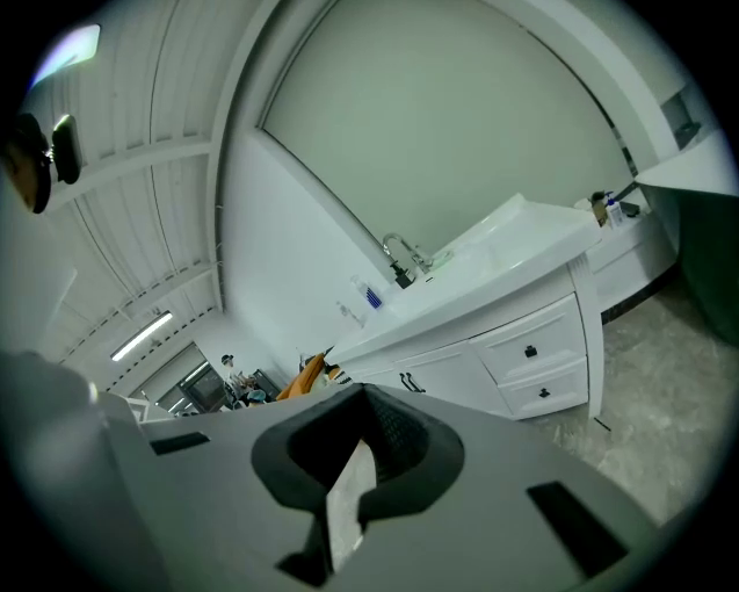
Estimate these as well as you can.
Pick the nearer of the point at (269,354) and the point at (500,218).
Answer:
point at (500,218)
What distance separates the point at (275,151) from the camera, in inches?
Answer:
39.2
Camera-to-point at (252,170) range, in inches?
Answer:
43.2
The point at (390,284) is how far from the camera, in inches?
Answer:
41.4
